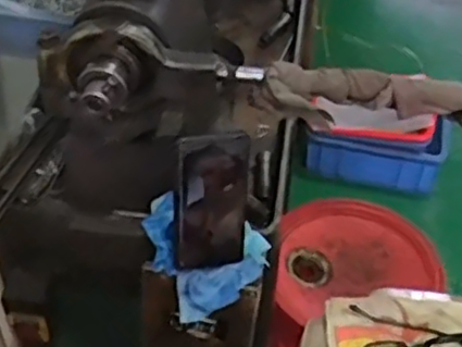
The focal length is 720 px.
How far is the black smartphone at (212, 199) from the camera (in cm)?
73.4
